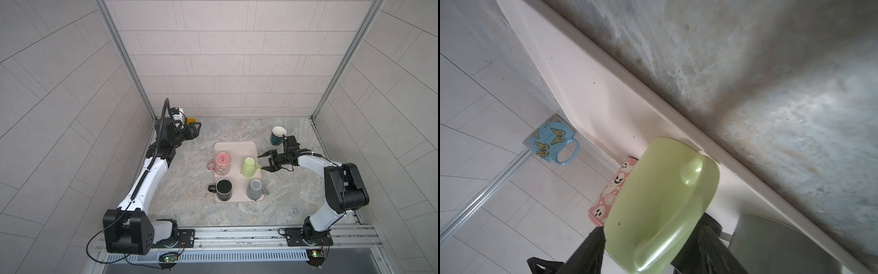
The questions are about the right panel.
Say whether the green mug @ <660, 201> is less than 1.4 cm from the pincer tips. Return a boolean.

False

